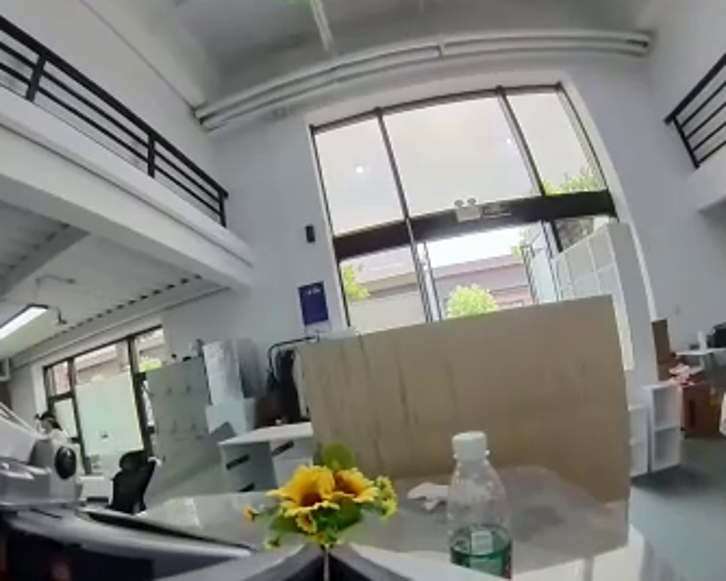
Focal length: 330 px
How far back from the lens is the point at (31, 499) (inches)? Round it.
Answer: 3
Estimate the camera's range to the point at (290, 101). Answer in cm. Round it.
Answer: 410
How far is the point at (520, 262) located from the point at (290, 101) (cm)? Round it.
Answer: 343
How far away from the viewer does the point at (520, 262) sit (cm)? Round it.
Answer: 385
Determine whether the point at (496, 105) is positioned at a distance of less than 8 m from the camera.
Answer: yep
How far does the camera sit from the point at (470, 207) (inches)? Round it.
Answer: 156
